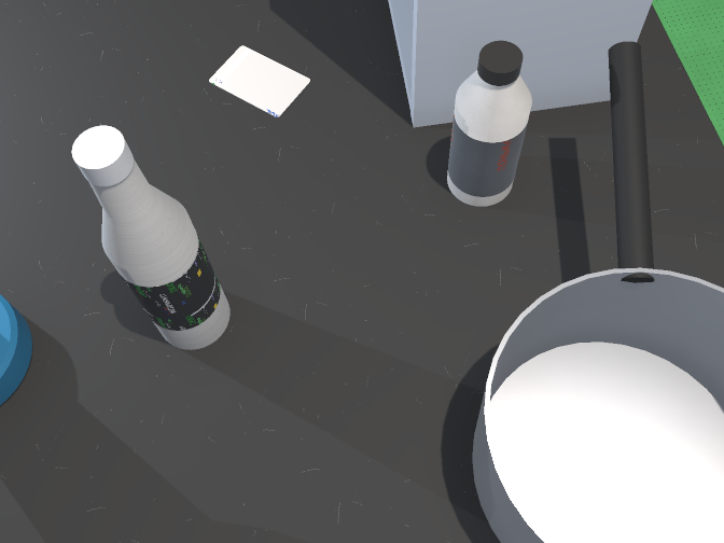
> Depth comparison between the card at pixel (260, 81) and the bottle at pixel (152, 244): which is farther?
card
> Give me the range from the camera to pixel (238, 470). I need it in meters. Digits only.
0.567
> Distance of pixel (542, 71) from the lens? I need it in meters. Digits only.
0.661
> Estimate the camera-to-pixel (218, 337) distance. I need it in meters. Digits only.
0.615
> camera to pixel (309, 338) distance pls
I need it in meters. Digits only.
0.613
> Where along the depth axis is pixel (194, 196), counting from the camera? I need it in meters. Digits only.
0.680
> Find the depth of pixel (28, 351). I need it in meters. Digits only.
0.606
